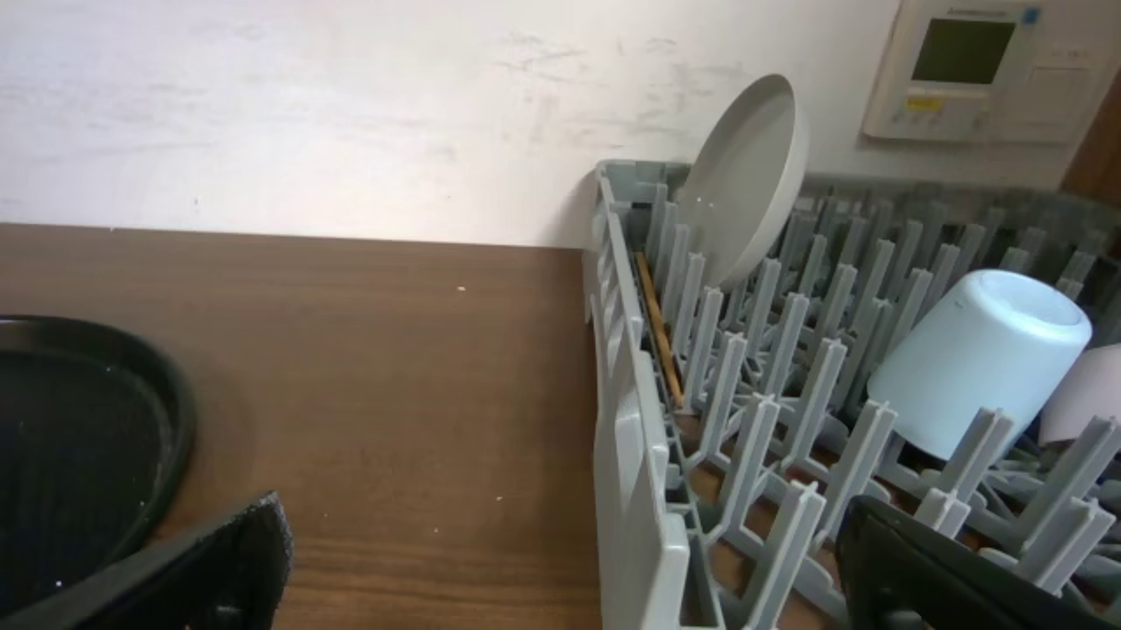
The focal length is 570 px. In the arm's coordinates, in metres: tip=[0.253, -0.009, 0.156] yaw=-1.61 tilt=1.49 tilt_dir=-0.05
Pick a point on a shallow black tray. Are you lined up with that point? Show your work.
Shallow black tray: at (95, 396)
Going straight down, the gripper lands: below the image
Error right in the image: about -0.290 m
Error up in the image: about 0.224 m
Image right, in the arm's axes = (cos(yaw), sin(yaw)) = (cos(-1.61), sin(-1.61)) = (-0.039, -0.999)
Image up, in the arm's axes = (-sin(yaw), cos(yaw)) = (0.999, -0.039)
Move = error right * image right + error up * image up = -0.290 * (-0.039, -0.999) + 0.224 * (0.999, -0.039) = (0.235, 0.281) m
Goal = tip + move = (0.253, -0.009) + (0.235, 0.281) = (0.488, 0.272) m
Distance to move = sqrt(0.235^2 + 0.281^2) = 0.366 m
Lined up (within 0.02 m)? 0.366 >= 0.02, so no
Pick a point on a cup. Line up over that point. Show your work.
Cup: at (987, 356)
Going straight down, the gripper lands: below the image
Error right in the image: about 0.209 m
Error up in the image: about 0.159 m
Image right, in the arm's axes = (cos(yaw), sin(yaw)) = (cos(-1.61), sin(-1.61)) = (-0.039, -0.999)
Image up, in the arm's axes = (-sin(yaw), cos(yaw)) = (0.999, -0.039)
Move = error right * image right + error up * image up = 0.209 * (-0.039, -0.999) + 0.159 * (0.999, -0.039) = (0.151, -0.215) m
Goal = tip + move = (0.253, -0.009) + (0.151, -0.215) = (0.404, -0.224) m
Distance to move = sqrt(0.151^2 + (-0.215)^2) = 0.263 m
Lined up already (within 0.02 m)? 0.263 >= 0.02, so no
